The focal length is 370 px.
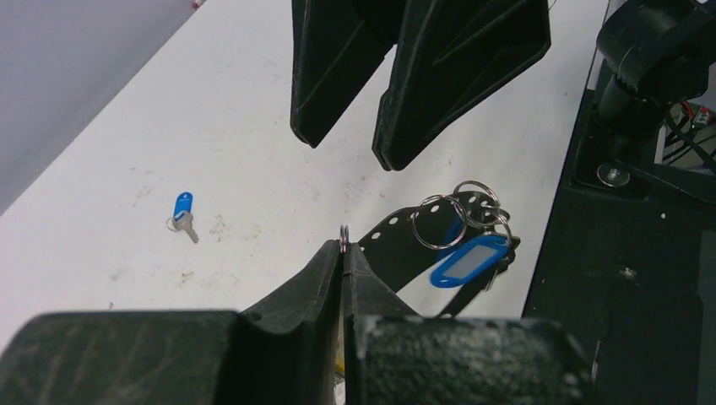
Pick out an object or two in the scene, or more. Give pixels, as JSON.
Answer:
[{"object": "keyring", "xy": [469, 262]}]

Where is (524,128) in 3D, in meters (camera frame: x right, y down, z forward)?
(0.202, -0.094, 0.435)

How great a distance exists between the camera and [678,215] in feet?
1.153

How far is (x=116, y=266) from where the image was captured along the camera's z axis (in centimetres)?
45.2

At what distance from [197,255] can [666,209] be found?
0.507m

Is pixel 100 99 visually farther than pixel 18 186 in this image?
Yes

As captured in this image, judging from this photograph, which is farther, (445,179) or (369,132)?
(369,132)

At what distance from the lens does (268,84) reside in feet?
1.848

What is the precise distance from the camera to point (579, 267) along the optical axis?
34.7 cm

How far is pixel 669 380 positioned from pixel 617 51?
0.930 feet

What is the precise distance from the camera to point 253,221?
445mm

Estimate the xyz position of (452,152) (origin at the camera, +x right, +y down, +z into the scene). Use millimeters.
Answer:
(115, -66, 438)

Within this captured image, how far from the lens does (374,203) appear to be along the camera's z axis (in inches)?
16.71

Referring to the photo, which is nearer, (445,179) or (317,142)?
(317,142)

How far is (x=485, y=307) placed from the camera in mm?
346

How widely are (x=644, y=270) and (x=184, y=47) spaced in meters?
0.749

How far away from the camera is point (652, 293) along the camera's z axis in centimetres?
32.4

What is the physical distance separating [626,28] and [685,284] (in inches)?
9.16
